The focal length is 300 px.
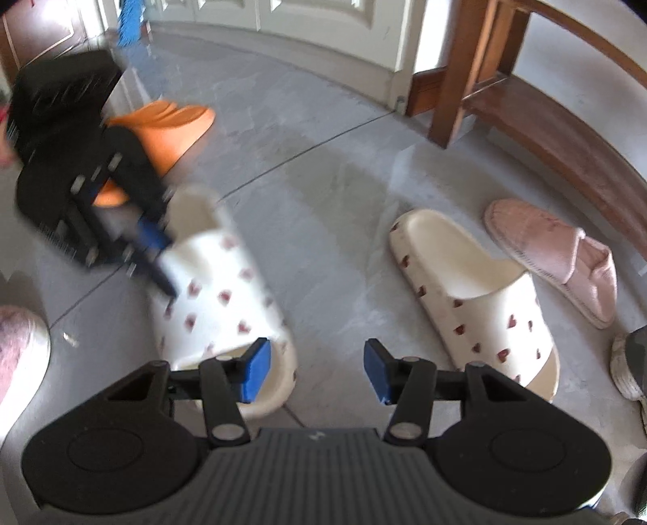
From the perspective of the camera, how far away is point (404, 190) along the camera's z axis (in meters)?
0.368

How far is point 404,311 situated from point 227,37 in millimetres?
915

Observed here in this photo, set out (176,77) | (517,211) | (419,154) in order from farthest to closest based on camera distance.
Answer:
(176,77) → (419,154) → (517,211)

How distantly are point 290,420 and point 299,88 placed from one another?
568 millimetres

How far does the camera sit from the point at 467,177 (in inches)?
15.36

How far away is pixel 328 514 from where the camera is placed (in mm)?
34

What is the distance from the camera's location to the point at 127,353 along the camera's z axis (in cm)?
25.5

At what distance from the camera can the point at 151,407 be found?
0.192 feet

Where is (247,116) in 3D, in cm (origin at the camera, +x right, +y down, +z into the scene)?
(-12.7, -27.0, 46.3)

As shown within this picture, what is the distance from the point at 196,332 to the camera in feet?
0.665

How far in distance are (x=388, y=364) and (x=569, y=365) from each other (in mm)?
317

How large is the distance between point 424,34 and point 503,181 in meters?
0.266

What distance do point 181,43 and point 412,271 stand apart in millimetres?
1176

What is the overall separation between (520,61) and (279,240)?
714 mm

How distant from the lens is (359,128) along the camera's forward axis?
441mm

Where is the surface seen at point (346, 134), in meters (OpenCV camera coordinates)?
(0.039, -0.213, 0.432)

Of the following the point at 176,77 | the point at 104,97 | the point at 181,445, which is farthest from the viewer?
the point at 176,77

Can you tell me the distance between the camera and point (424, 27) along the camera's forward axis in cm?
32.7

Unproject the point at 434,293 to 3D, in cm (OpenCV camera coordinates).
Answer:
(10.2, 1.9, 25.8)

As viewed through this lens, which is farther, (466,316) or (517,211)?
(517,211)

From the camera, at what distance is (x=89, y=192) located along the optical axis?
157mm

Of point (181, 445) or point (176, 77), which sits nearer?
point (181, 445)

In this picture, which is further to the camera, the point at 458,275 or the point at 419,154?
the point at 419,154
